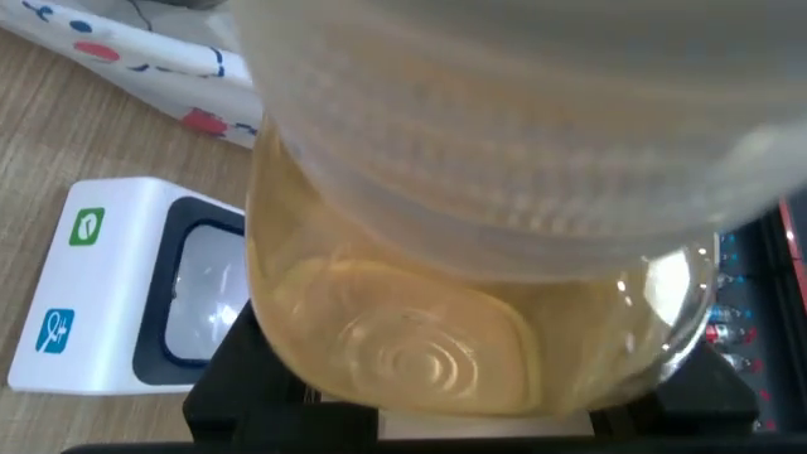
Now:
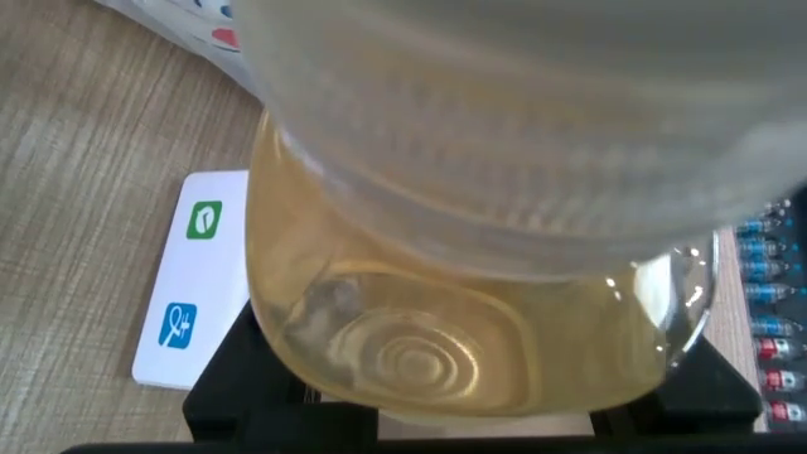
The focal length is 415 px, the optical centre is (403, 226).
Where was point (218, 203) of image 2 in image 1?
[101, 210]
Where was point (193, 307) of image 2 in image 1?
[71, 312]
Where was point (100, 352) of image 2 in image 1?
out of view
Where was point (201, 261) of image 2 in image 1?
[81, 267]
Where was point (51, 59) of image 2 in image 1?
out of view
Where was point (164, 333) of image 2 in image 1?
[42, 339]
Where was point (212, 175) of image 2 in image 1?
[99, 183]
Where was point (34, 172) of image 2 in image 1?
out of view
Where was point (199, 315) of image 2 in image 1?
[77, 320]
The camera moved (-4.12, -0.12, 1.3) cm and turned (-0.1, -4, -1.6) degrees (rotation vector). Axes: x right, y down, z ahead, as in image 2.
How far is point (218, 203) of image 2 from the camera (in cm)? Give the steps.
Match in image 1: (101, 210)
Lens distortion: small
Corrected for the turn = (101, 210) rotated by (0.1, 4, 1.6) degrees = (144, 202)
Disparity in x = 144 − 218 = -74 px
Pixels from centre = 144 − 403 = -259 px
Depth = (focal length × move right − pixels from centre × move ahead) / disparity = (415 × (-4.12) − (-259) × 1.3) / (-74) = (-1709.8 − (-336.7)) / (-74) = -1373.1 / (-74) = 18.6 cm
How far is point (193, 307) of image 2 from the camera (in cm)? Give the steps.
Match in image 1: (71, 312)
Lens distortion: small
Corrected for the turn = (71, 312) rotated by (0.1, 4, 1.6) degrees = (114, 298)
Disparity in x = 114 − 193 = -79 px
Pixels from centre = 114 − 403 = -289 px
Depth = (focal length × move right − pixels from centre × move ahead) / disparity = (415 × (-4.12) − (-289) × 1.3) / (-79) = (-1709.8 − (-375.7)) / (-79) = -1334.1 / (-79) = 16.9 cm
